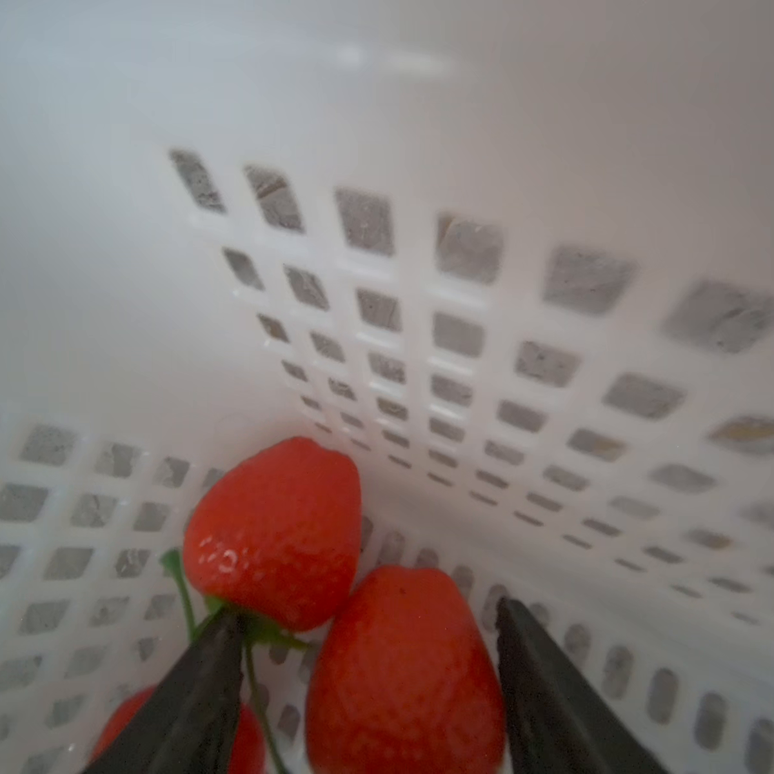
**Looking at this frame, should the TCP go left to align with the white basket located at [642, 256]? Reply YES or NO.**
NO.

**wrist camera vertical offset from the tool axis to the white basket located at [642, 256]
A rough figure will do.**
79 mm up.

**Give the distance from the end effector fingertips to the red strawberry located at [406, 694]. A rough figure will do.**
Around 21 mm.

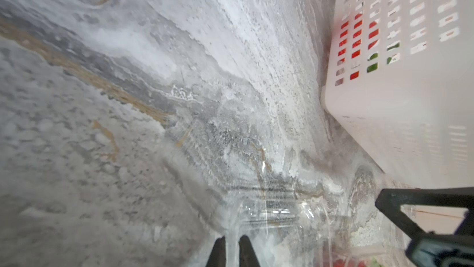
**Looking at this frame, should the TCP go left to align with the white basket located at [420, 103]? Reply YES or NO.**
NO.

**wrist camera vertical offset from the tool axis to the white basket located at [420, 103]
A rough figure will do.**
47 mm up.

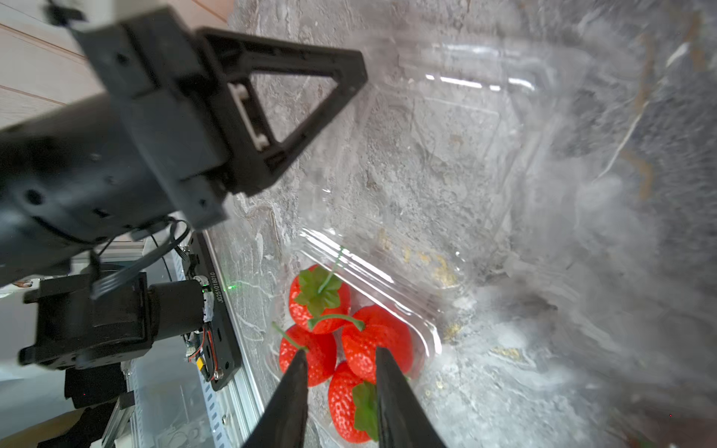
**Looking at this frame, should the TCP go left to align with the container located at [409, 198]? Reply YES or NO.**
NO.

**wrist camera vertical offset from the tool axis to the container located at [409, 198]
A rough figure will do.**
27 mm up.

